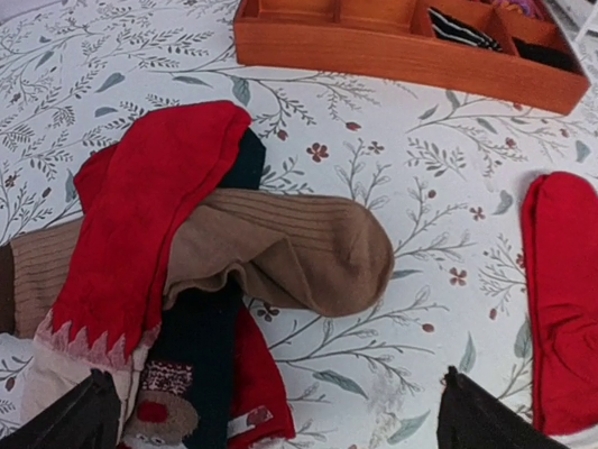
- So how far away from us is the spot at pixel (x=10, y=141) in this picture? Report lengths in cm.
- 28.3 cm.
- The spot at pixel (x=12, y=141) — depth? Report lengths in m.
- 0.283 m.
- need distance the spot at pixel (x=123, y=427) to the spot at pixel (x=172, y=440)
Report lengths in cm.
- 3.0 cm.
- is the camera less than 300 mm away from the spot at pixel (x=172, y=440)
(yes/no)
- Yes.
